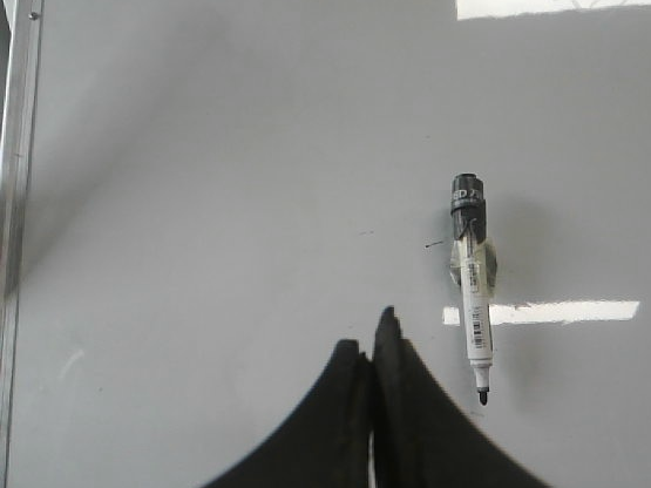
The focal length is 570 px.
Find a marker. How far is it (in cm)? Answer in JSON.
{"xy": [467, 197], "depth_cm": 34.3}
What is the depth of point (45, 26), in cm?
41.8
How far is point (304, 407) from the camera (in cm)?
8.8
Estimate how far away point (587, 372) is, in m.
0.350
